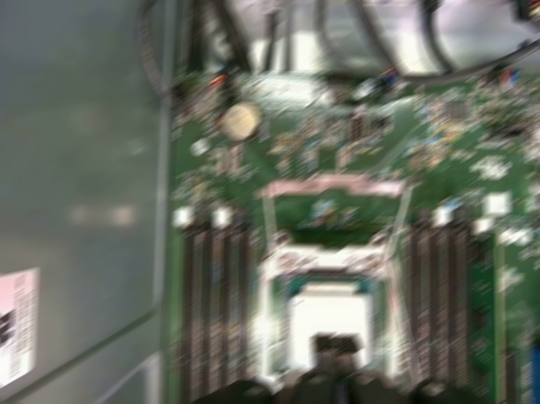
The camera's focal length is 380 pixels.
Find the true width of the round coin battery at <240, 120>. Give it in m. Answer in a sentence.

The round coin battery at <240, 120> has a width of 0.024 meters.

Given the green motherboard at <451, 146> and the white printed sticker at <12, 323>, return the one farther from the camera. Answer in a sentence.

Of the pair the green motherboard at <451, 146> and the white printed sticker at <12, 323>, the one farther out is the green motherboard.

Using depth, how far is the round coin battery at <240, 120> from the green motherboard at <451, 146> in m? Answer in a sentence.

The distance of the round coin battery at <240, 120> from the green motherboard at <451, 146> is about 0.120 meters.

